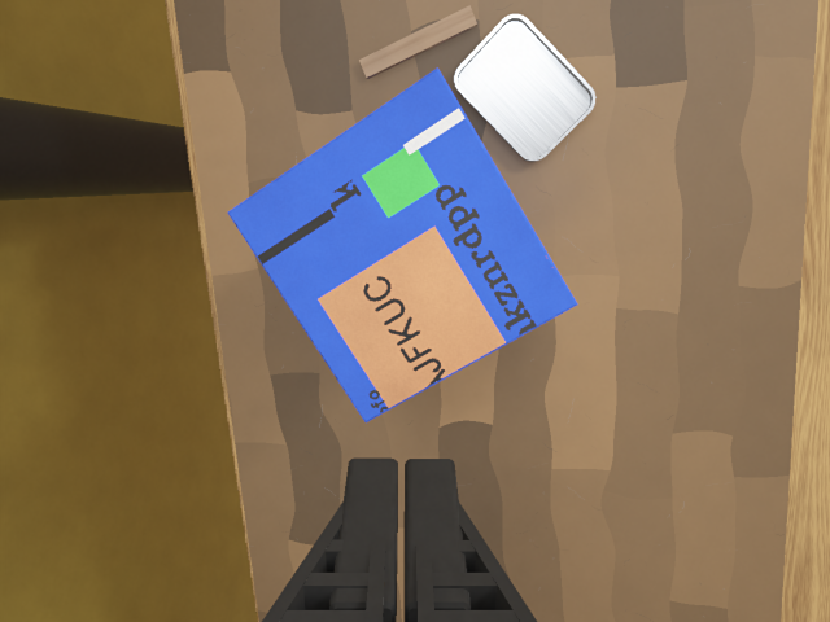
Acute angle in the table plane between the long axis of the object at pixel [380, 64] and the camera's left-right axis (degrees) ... 23 deg
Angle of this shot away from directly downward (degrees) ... 14 deg
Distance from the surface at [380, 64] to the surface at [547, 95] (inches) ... 4 inches
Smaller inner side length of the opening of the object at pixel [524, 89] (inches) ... 2 inches
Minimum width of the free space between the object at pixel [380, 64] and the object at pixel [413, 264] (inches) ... 2 inches
